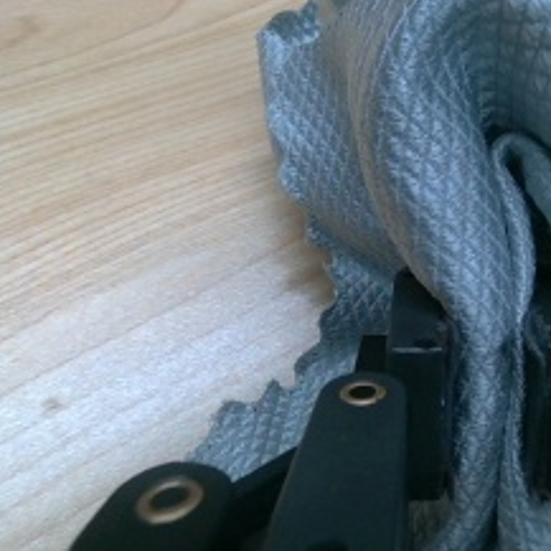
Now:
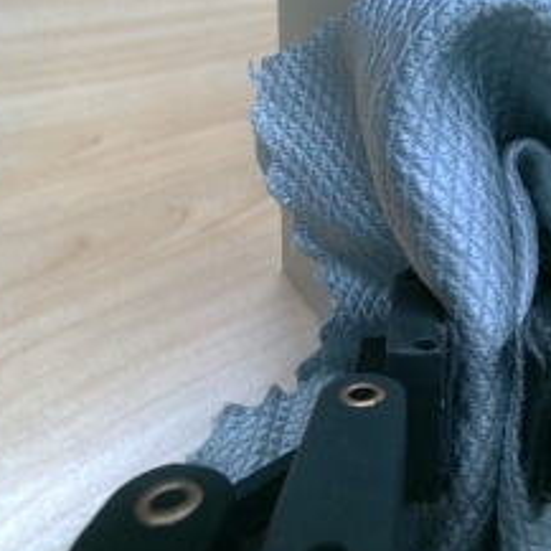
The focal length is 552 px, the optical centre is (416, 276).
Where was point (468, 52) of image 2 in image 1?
moved
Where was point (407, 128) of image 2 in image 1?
moved
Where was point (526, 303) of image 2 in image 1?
moved
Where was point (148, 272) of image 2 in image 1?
[127, 72]
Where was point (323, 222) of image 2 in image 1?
moved
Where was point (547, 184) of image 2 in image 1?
moved
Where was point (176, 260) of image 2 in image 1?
[167, 58]
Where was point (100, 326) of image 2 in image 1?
[55, 139]
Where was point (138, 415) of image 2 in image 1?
[109, 263]
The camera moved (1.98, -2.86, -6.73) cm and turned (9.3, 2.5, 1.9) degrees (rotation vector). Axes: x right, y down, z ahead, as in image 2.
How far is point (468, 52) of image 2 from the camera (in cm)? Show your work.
Match in image 1: it moved, so can't triangulate
Estimated depth ≈ 8.5 cm
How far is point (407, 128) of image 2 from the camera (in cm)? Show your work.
Match in image 1: it moved, so can't triangulate
Estimated depth ≈ 8.4 cm
